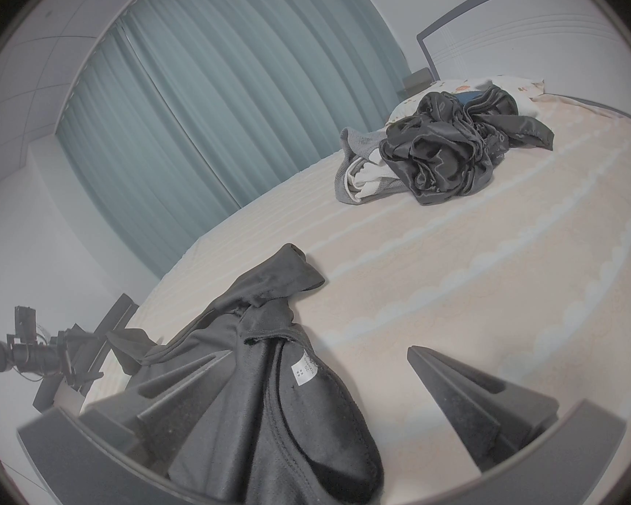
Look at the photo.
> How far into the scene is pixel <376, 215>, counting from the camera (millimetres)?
260 mm.
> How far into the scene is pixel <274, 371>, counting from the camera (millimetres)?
135 mm.
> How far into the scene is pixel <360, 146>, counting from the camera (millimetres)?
293 mm.
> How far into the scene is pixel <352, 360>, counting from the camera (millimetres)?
123 mm.
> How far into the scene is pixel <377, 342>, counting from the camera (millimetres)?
124 mm.
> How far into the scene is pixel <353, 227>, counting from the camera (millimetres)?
266 mm.
